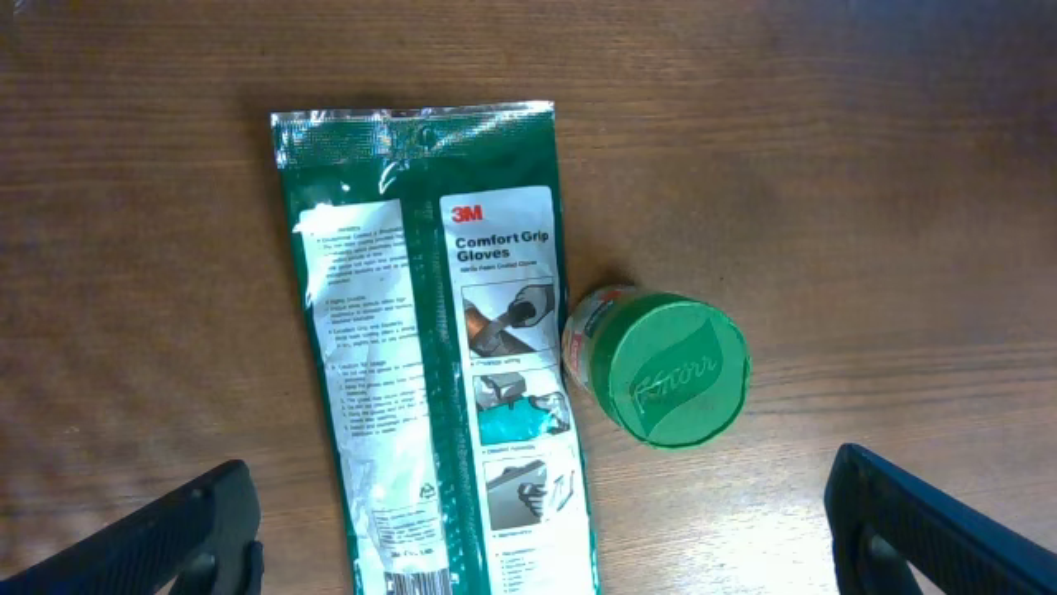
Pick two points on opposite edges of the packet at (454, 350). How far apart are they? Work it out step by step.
Actual size ≈ 12.6 cm
Opposite edges: (317, 364), (559, 341)
Size in pixels = √((559 − 317)² + (364 − 341)²) = 243 px
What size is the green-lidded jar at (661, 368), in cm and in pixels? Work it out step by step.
Actual size ≈ 9.1 cm
Opposite edges: (563, 338), (745, 394)
Size in pixels = √((745 − 563)² + (394 − 338)²) = 190 px
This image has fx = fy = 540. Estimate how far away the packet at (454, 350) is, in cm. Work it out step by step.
Depth = focal length × actual size ÷ size in pixels = 540 × 12.6 ÷ 243 = 28.0 cm
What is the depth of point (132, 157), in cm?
25.9
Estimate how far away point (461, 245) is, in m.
0.276
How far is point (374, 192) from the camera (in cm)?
26.7
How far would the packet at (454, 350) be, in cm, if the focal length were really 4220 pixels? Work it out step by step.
Depth = focal length × actual size ÷ size in pixels = 4220 × 12.6 ÷ 243 = 218.8 cm
